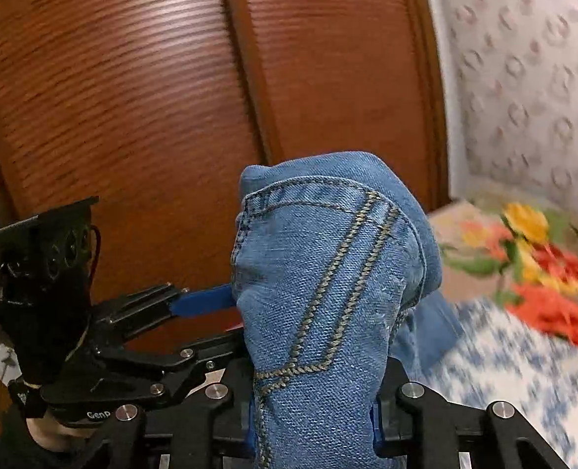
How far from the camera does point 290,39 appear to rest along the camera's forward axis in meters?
0.711

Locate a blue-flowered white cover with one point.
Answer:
[562, 403]

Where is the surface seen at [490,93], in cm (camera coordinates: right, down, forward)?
(114.0, -85.6, 140.2)

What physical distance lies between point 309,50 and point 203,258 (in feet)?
2.086

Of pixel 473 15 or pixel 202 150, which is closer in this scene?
pixel 202 150

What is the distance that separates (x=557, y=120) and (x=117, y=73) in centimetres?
187.4

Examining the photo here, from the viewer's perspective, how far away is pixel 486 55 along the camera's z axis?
1.295m

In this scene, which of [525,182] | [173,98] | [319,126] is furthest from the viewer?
[525,182]

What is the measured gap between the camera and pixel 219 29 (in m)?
0.645

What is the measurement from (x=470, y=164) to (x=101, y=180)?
2.009m

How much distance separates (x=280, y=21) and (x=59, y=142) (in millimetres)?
616

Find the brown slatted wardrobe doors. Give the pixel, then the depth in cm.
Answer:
(143, 92), 61.4 cm

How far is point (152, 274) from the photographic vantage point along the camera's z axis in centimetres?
75.5

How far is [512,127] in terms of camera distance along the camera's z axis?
1.377 meters

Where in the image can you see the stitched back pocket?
[315,275]

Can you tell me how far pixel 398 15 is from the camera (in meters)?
0.844

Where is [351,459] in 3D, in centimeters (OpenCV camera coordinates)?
(1.6, 6.3, 6.9)

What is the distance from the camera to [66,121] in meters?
0.540

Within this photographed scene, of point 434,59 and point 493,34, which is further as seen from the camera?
point 493,34

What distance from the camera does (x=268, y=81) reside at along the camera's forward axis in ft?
2.383
